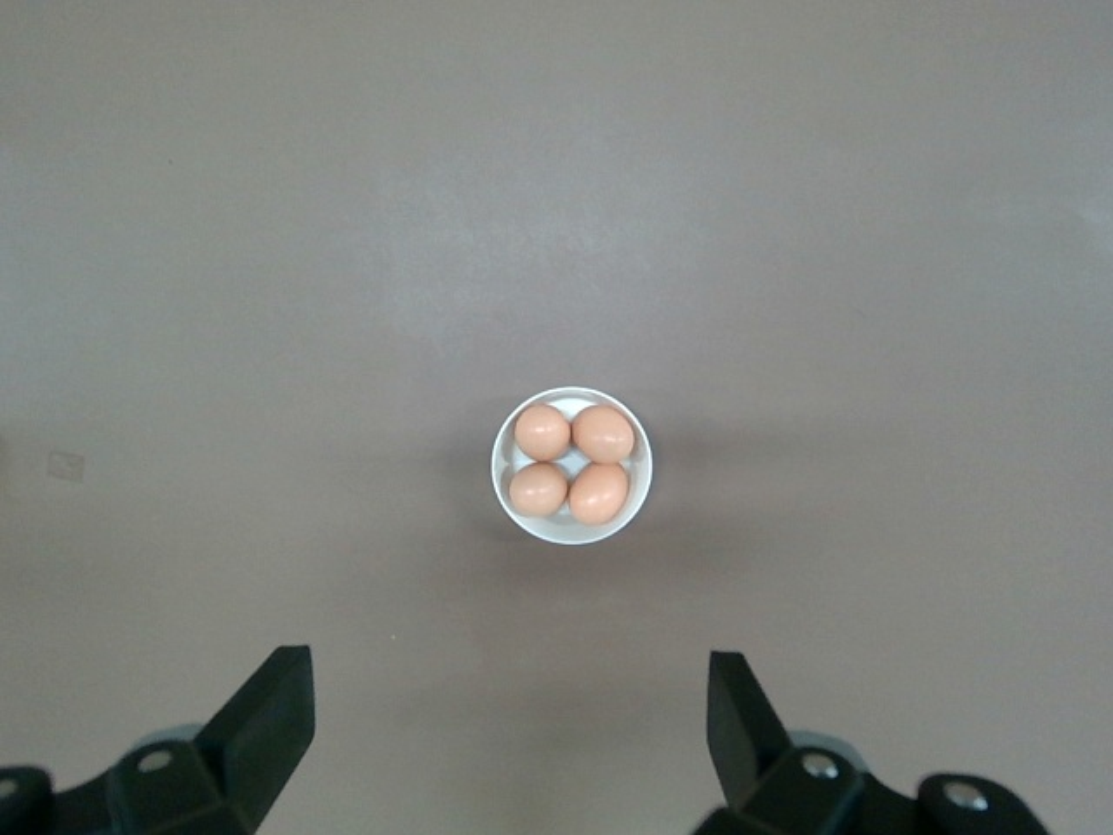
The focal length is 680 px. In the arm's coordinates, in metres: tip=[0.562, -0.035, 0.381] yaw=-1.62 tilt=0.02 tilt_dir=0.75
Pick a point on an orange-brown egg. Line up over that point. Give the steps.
Orange-brown egg: at (539, 487)
Going straight down, the gripper lands at: (547, 453)
Gap right in the picture ≈ -0.007 m
Gap up in the picture ≈ -0.026 m
Picture right, in the arm's axes = (cos(yaw), sin(yaw)) = (cos(-1.62), sin(-1.62)) = (-0.049, -0.999)
Picture up, in the arm's axes = (-sin(yaw), cos(yaw)) = (0.999, -0.049)
Move = gap right · picture right + gap up · picture up = -0.007 · (-0.049, -0.999) + (-0.026) · (0.999, -0.049) = (-0.026, 0.008) m
New position = tip + move = (0.562, -0.035) + (-0.026, 0.008) = (0.536, -0.027) m
Distance to move = √((-0.026)² + 0.008²) = 0.027 m
Already lined up (within 0.02 m)? 0.027 ≥ 0.02, so no
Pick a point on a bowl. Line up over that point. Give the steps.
Bowl: at (559, 529)
Going straight down, the gripper lands at: (547, 453)
Gap right in the picture ≈ 0.007 m
Gap up in the picture ≈ -0.061 m
Picture right, in the arm's axes = (cos(yaw), sin(yaw)) = (cos(-1.62), sin(-1.62)) = (-0.049, -0.999)
Picture up, in the arm's axes = (-sin(yaw), cos(yaw)) = (0.999, -0.049)
Move = gap right · picture right + gap up · picture up = 0.007 · (-0.049, -0.999) + (-0.061) · (0.999, -0.049) = (-0.061, -0.004) m
New position = tip + move = (0.562, -0.035) + (-0.061, -0.004) = (0.501, -0.039) m
Distance to move = √((-0.061)² + (-0.004)²) = 0.061 m
Already lined up (within 0.02 m)? 0.061 ≥ 0.02, so no
